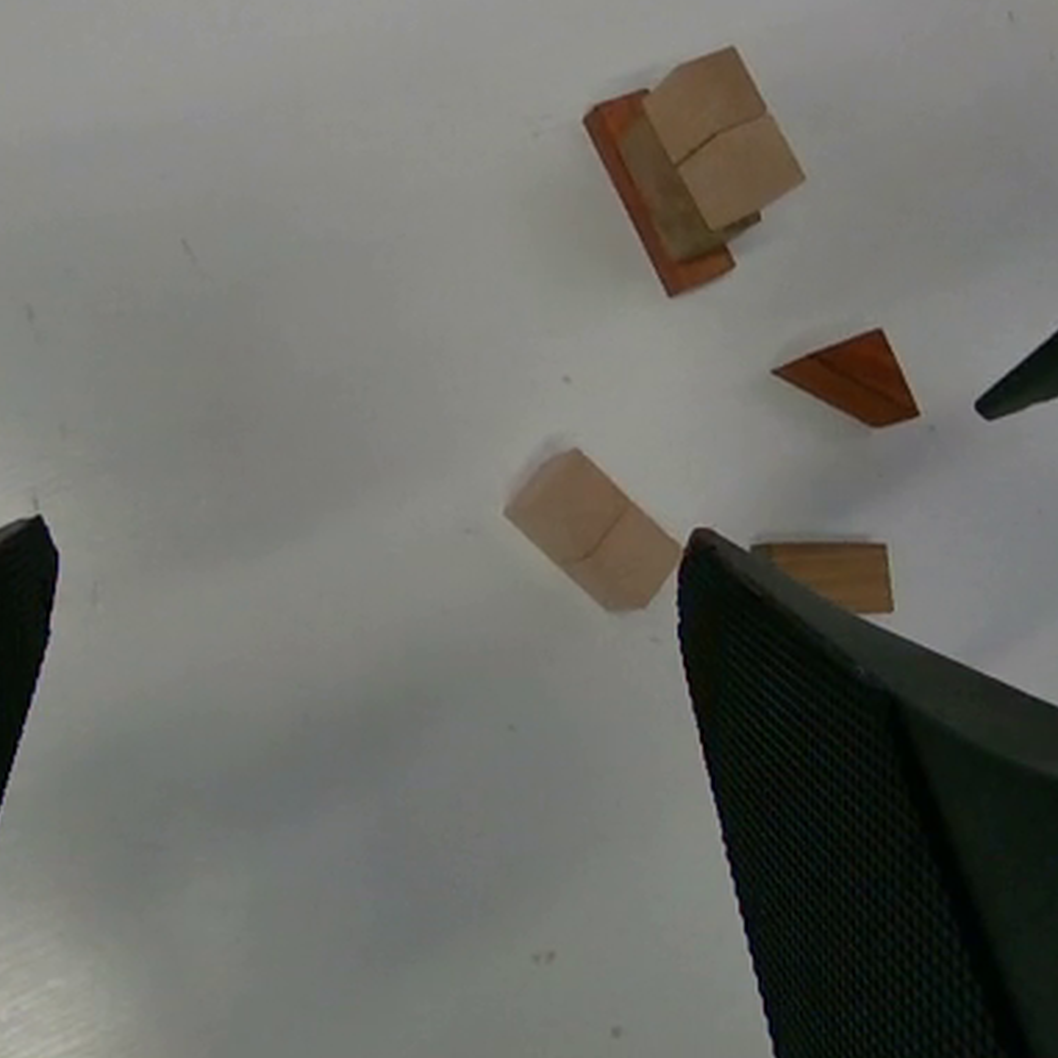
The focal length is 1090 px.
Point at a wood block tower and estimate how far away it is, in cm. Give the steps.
Location: (698, 173)
Edge pixels: (661, 84), (736, 233)
Apparent span = √((736 − 661)² + (233 − 84)²) = 167 px
Actual span ≈ 6.5 cm
Distance from the camera = focal length × actual span / apparent span = 1090 × 6.5 / 167 = 42.4 cm
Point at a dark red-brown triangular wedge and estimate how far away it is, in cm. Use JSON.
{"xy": [848, 373], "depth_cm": 46.1}
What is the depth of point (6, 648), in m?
0.134
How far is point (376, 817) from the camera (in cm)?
39.6
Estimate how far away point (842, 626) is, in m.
0.107
